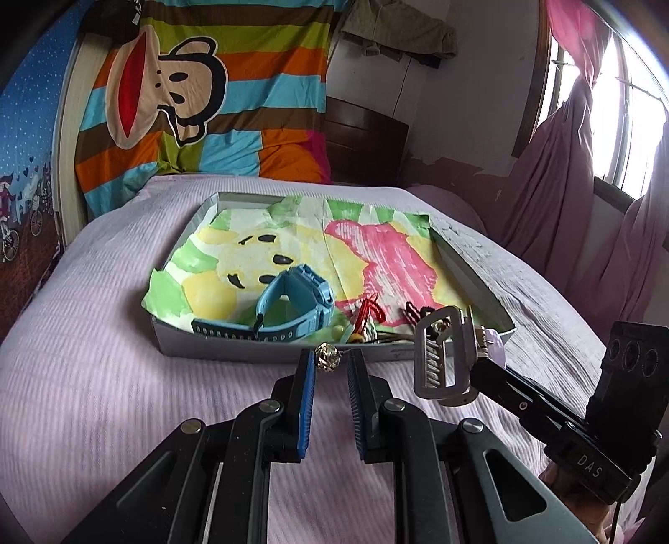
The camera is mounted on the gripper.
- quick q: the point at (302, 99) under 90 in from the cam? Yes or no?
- yes
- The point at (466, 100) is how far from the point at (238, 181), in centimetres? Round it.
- 148 cm
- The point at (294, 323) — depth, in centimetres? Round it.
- 17 cm
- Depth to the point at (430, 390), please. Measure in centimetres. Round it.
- 13 cm
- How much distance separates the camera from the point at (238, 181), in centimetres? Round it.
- 39 cm
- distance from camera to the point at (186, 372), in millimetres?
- 143 mm
